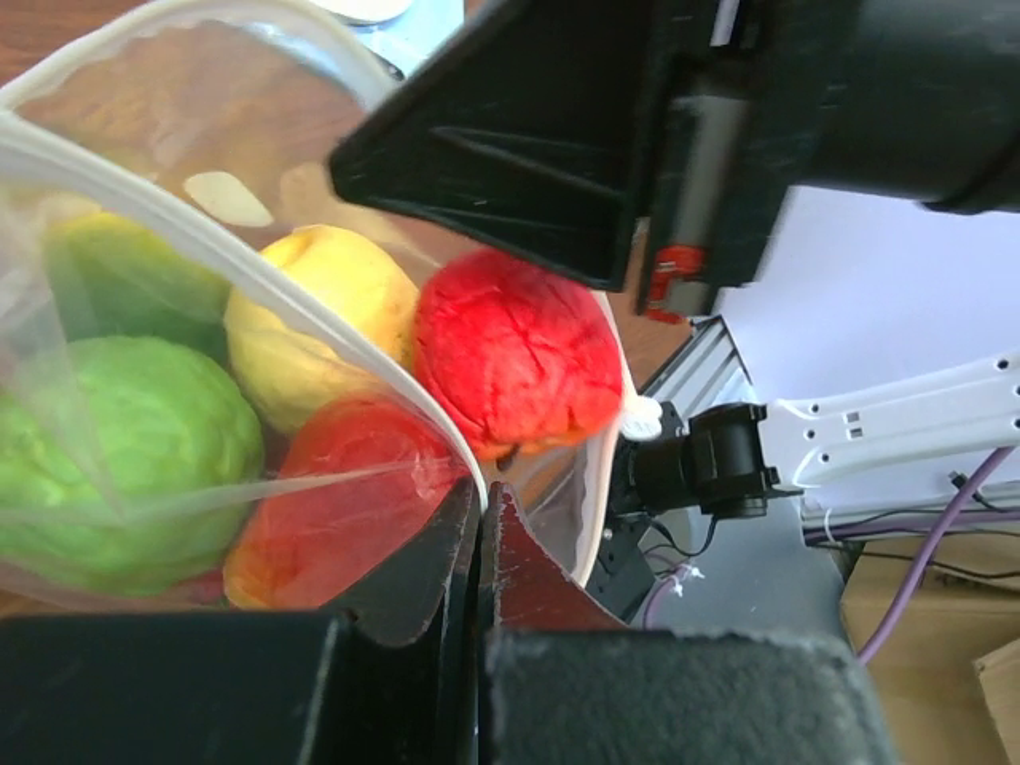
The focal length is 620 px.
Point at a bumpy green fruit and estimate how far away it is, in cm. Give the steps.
Location: (150, 423)
Opposite edges: (132, 338), (132, 595)
Size in the image = 595 − 338 = 257 px
Real size ≈ 7.0 cm
Distance = focal length × real size ÷ size in the image = 620 × 7.0 ÷ 257 = 16.9 cm
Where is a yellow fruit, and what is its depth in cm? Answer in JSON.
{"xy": [292, 375], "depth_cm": 18.5}
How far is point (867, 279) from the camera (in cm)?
66.6
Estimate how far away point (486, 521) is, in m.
0.111
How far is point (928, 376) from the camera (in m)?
0.391
